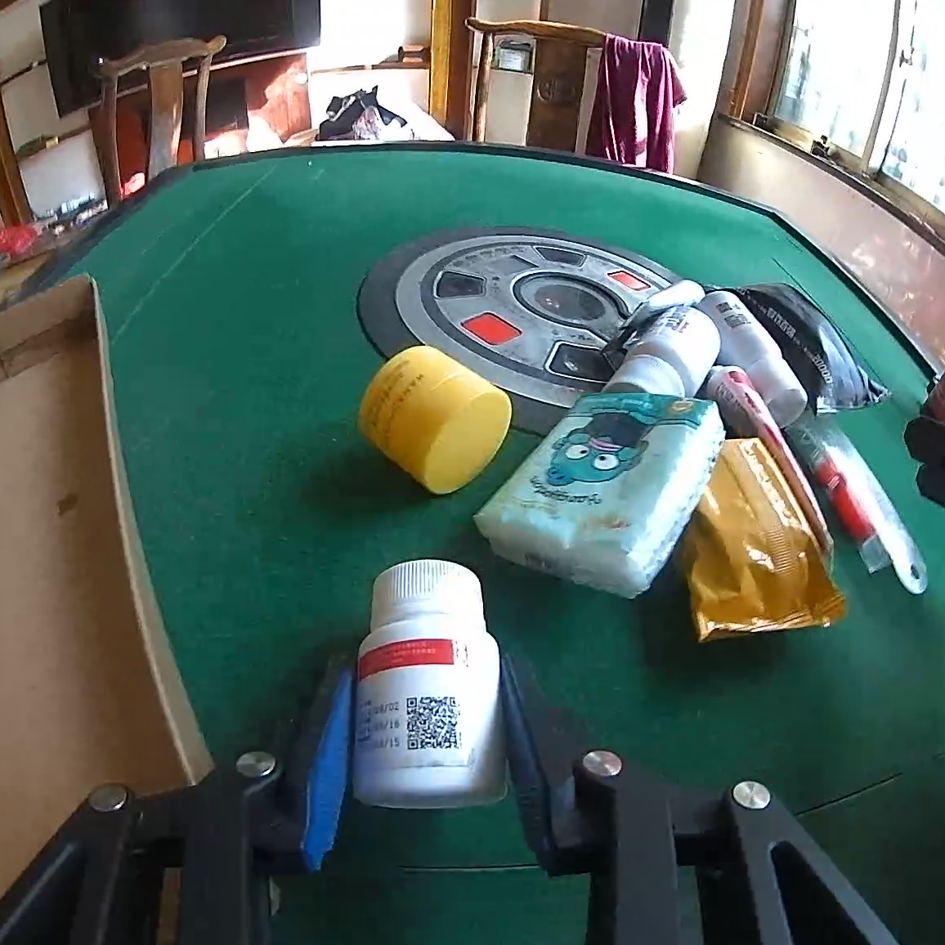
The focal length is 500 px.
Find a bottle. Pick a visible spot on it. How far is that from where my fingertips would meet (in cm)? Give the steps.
Where the fingertips would meet: pixel (428, 669), depth ≈ 13.1 cm
Bottle: pixel (426, 690), depth ≈ 9.7 cm
Ahead = object depth − fingertip depth = 9.7 − 13.1 = -3.4 cm
Right of the fingertips ≈ 0.0 cm
Down from the fingertips ≈ -0.4 cm
Straight-line distance = √(ahead² + right² + down²) = √((-3.4)² + 0.0² + (-0.4)²) = 3.4 cm
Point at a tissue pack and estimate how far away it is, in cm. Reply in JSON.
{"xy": [603, 494], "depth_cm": 13.7}
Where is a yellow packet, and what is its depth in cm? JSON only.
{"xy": [754, 560], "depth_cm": 13.1}
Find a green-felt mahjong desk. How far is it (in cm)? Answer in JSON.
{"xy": [267, 257], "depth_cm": 28.0}
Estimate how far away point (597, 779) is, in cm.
7.0
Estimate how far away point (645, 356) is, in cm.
17.4
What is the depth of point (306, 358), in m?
0.214
